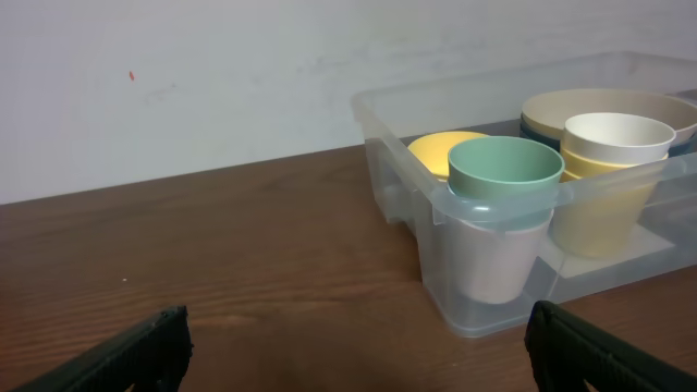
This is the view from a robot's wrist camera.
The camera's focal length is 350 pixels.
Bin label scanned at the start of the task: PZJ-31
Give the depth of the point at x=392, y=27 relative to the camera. Estimated at 536 mm.
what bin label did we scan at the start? PZJ-31
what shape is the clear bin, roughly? It's an open-topped rectangular box with rounded corners.
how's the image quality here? Slightly soft, with even, muted lighting
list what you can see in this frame A clear plastic bin holding stacked cups and bowls, a brown wood-grain tabletop, a pale wall and two black gripper fingers.
